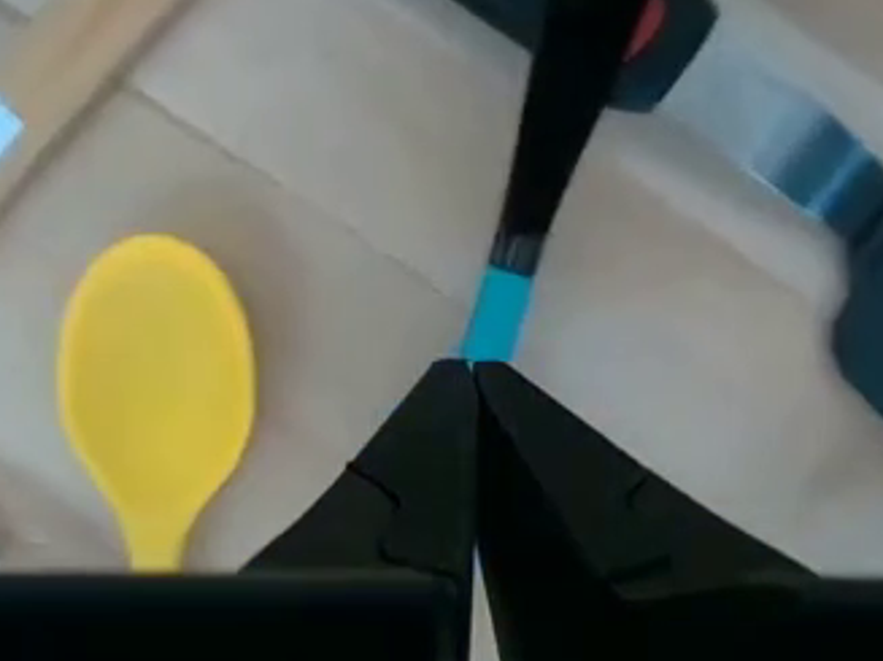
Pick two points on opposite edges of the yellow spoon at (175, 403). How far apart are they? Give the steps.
True size ≈ 4.4 cm
Endpoints: (60, 403), (252, 403)
Size in the image = 252 - 60 = 192 px
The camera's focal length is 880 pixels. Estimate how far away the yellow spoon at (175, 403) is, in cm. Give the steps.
Depth = focal length * true size / size in the image = 880 * 4.4 / 192 = 20.2 cm
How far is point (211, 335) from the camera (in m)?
0.188
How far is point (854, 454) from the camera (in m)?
0.195
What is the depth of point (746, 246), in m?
0.189
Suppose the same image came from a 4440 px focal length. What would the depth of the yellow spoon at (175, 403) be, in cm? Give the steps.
Depth = focal length * true size / size in the image = 4440 * 4.4 / 192 = 101.8 cm
